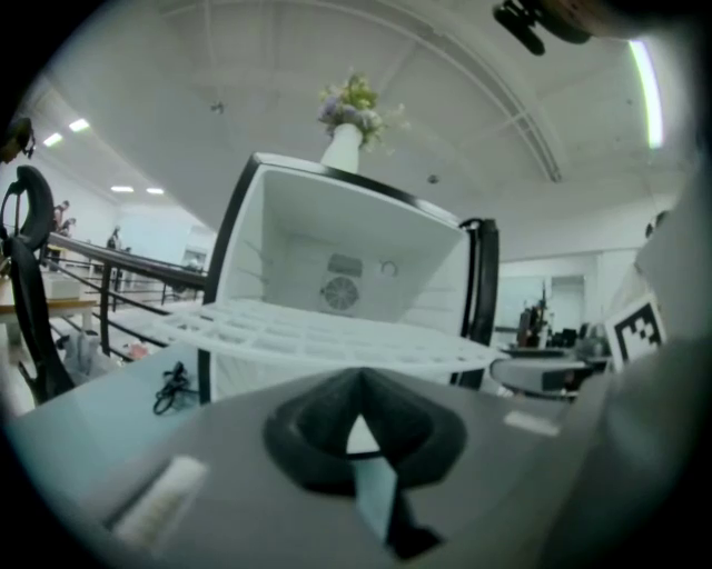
Checking: how far is the spot at pixel <254, 245> from my camera right now?
A) 10 cm B) 36 cm C) 24 cm D) 15 cm
C
For the log: distance between the spot at pixel <349, 202> and the spot at pixel <253, 246>?
A) 9 cm B) 5 cm C) 3 cm D) 17 cm
D
The spot at pixel <349, 202> is how far from the camera?
A) 7 cm B) 13 cm C) 25 cm D) 49 cm
C
is the spot at pixel <266, 245> more distant from the lens than the spot at pixel <253, 246>
A) No B) Yes
B
